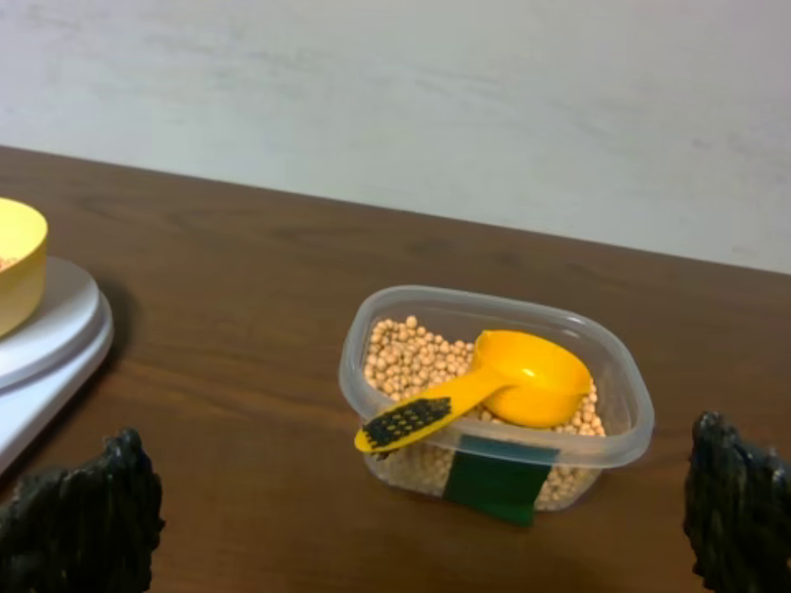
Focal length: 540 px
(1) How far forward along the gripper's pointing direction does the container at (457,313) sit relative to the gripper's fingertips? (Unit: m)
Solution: I'd say 0.226 m.
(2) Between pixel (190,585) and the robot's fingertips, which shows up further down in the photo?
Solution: Pixel (190,585) is further down in the photo.
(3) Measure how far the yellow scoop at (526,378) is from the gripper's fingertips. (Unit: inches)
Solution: 7.9 in away.
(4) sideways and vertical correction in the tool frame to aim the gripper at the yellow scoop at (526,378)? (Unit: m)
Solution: You'd move 0.061 m right and 0.088 m down.
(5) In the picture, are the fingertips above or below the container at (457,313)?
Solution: In the picture, the fingertips are below the container at (457,313).
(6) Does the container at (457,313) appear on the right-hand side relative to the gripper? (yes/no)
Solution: yes
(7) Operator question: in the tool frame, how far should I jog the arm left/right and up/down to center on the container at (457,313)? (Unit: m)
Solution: Go 0.028 m right and 0.079 m down.
